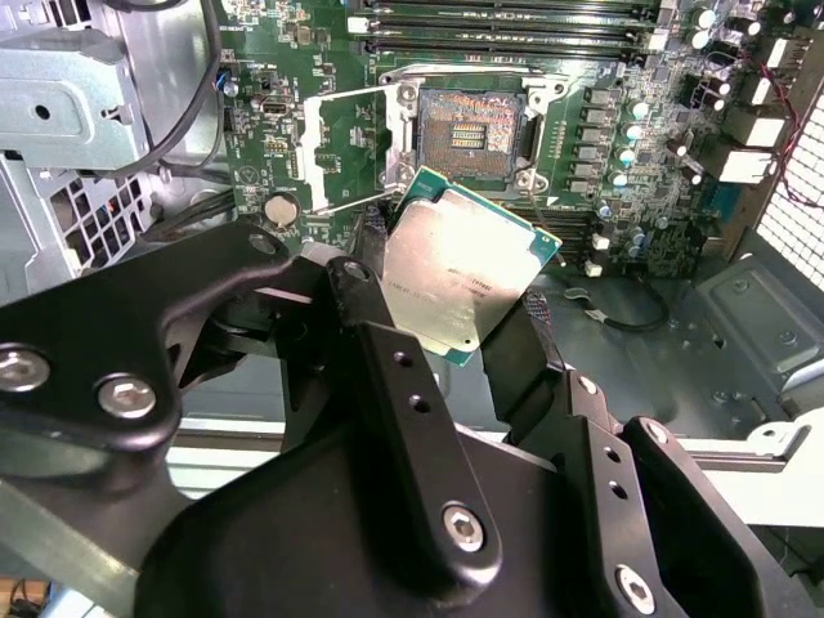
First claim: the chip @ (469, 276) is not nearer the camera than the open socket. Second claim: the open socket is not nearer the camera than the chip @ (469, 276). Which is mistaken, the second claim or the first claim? the first claim
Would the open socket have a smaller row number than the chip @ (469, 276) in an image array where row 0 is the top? yes
